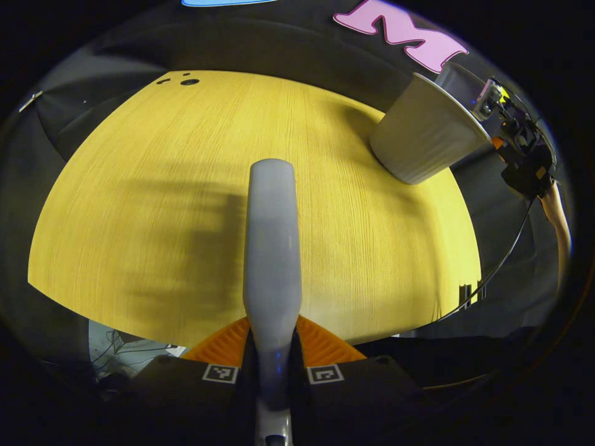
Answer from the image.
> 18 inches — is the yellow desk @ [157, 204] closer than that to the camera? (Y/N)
Y
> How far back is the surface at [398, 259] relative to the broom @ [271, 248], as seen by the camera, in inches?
7.7
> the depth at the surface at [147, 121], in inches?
10.0
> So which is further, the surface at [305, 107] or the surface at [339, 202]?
surface at [305, 107]
